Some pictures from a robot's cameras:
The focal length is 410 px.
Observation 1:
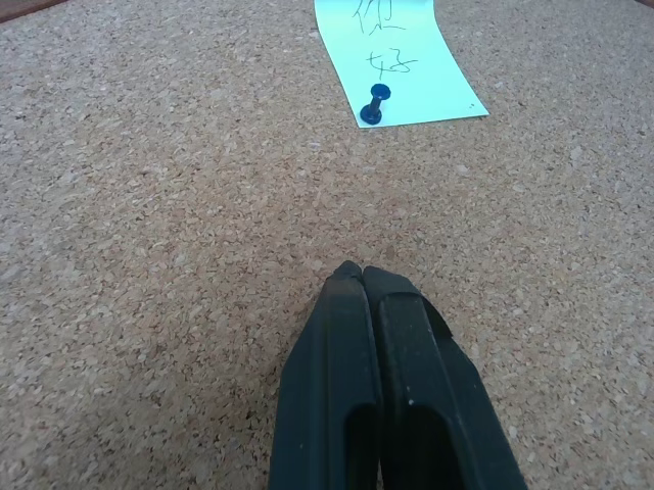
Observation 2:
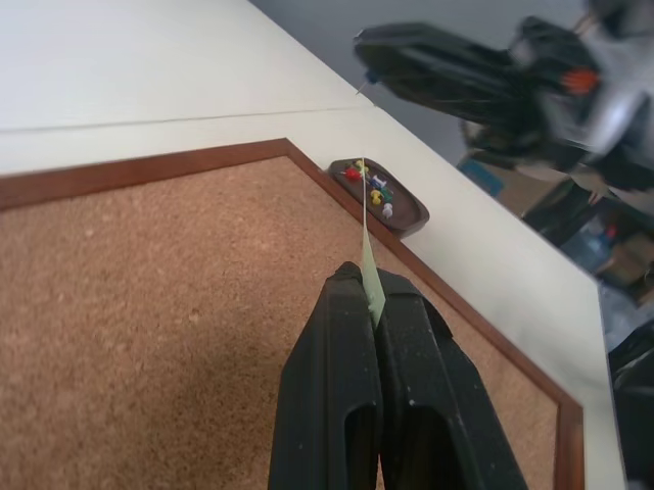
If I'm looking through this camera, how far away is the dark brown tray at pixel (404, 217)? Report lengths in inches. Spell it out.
fourteen inches
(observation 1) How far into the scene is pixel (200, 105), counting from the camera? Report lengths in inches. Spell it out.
five inches
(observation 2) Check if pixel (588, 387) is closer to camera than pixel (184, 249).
no
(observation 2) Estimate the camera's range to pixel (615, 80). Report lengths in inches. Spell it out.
seven inches
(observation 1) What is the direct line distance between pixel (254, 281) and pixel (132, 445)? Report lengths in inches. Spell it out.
two inches
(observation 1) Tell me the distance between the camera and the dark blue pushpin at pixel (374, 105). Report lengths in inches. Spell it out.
five inches
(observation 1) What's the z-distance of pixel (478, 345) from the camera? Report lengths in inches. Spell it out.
four inches
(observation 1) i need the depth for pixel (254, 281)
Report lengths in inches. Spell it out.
four inches
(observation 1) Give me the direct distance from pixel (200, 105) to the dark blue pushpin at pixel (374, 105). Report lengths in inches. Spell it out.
two inches
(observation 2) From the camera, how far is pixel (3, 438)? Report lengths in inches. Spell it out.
four inches
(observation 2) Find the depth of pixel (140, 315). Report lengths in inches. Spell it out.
six inches
